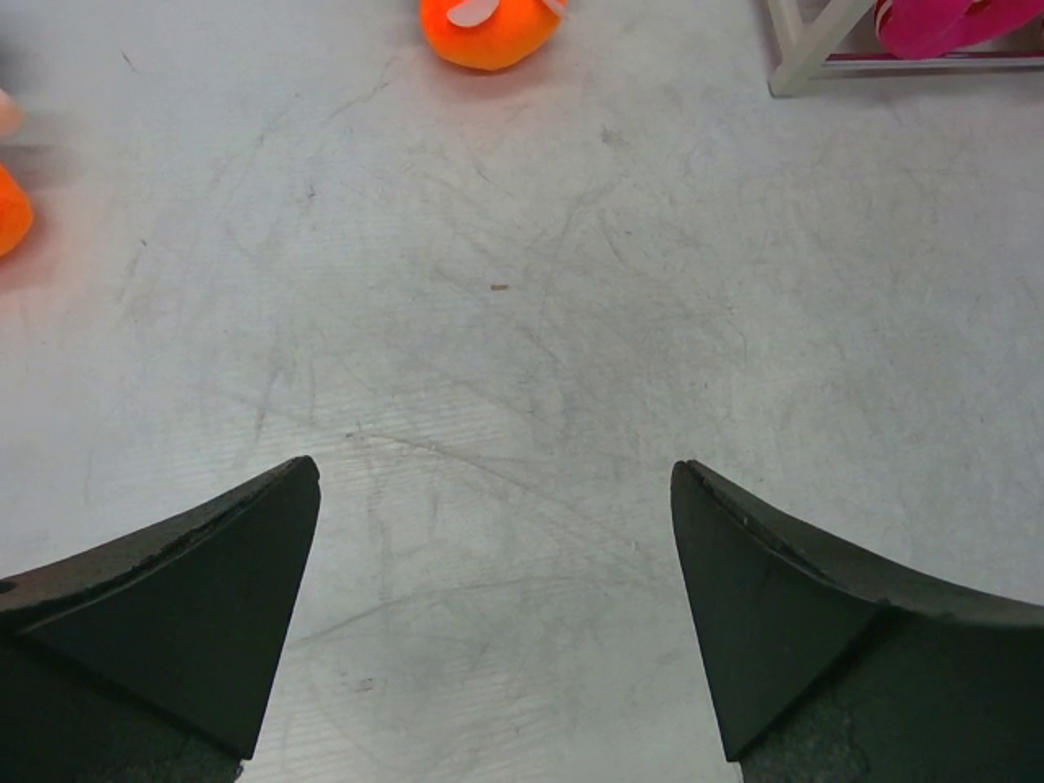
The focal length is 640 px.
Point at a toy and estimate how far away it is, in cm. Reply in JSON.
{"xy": [477, 33], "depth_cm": 35.6}
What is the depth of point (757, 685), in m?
0.10
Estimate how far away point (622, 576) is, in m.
0.36
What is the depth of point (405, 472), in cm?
35.4
